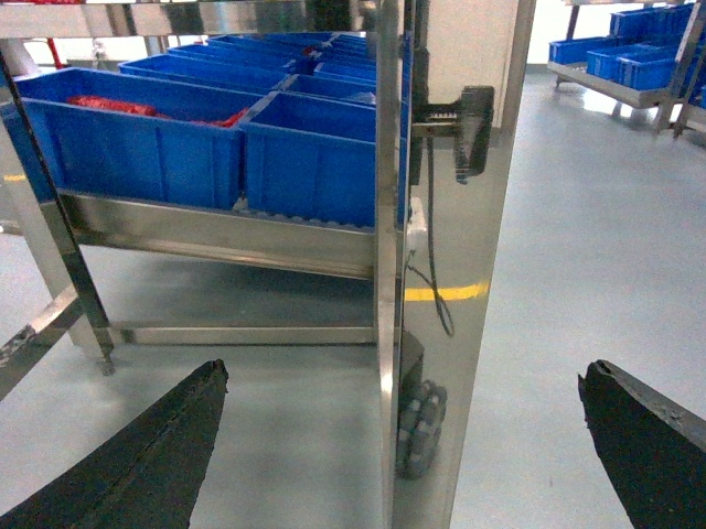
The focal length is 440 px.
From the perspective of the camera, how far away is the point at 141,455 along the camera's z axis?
0.240 feet

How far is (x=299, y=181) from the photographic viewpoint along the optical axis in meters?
0.860

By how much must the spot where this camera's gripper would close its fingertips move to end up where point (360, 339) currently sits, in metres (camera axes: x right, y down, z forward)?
(-0.008, 0.118, 0.837)

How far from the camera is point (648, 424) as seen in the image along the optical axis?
0.077m

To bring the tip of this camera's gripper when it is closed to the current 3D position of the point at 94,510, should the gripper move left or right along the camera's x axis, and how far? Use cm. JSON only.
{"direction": "left", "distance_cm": 4.7}

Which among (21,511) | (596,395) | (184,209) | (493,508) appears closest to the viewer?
(21,511)

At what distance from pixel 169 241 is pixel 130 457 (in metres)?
0.875

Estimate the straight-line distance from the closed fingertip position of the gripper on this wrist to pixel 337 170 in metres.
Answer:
0.781

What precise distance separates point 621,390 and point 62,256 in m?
0.889

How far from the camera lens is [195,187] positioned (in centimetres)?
85.9

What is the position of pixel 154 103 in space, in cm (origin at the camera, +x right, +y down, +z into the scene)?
(-50.7, -42.4, 108.5)

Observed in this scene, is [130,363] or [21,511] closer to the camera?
[21,511]

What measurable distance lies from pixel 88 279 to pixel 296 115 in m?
0.617

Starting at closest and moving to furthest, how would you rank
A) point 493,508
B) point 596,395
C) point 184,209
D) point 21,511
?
point 21,511
point 596,395
point 493,508
point 184,209

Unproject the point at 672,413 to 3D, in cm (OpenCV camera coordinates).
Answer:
(5.5, 2.5, 7.7)

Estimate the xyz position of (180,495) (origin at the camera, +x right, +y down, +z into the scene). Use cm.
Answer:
(-3.4, 4.3, 8.4)

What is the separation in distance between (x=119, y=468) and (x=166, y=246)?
0.884 metres

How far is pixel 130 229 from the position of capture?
2.815ft

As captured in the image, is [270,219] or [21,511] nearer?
[21,511]

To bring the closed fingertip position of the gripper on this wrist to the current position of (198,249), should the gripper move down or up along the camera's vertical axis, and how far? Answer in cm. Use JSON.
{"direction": "up", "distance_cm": 7.1}

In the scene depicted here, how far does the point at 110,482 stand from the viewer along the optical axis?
0.067 meters

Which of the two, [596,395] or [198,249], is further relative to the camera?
[198,249]

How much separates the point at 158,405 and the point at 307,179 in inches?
31.58

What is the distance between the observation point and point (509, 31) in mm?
141

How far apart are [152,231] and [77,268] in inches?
5.67

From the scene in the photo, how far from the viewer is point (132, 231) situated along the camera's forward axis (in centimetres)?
86.1

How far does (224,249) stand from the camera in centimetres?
88.0
